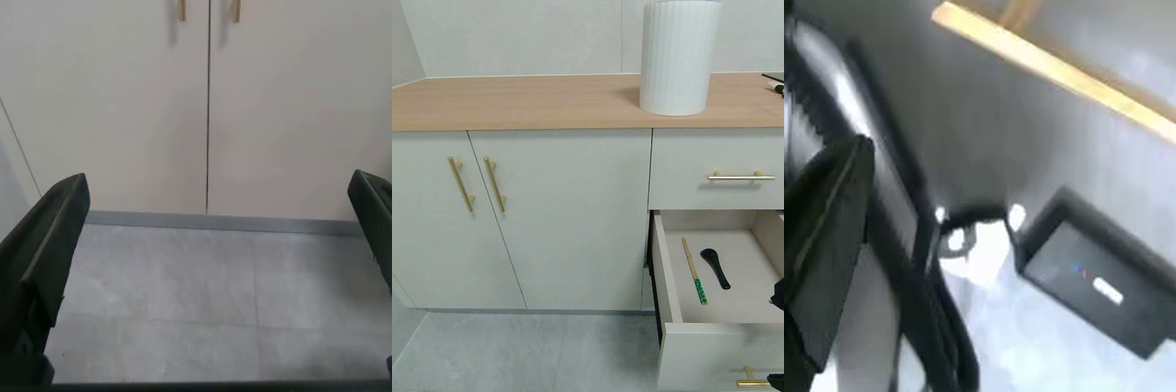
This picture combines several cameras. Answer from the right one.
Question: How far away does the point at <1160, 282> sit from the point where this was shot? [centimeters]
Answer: 72.7 cm

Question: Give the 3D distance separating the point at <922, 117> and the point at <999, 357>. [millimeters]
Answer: 336 mm

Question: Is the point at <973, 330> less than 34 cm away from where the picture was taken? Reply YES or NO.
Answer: NO

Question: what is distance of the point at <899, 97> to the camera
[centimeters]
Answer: 69.4 cm

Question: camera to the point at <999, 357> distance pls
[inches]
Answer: 32.0 in

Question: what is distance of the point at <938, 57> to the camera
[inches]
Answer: 26.7 in

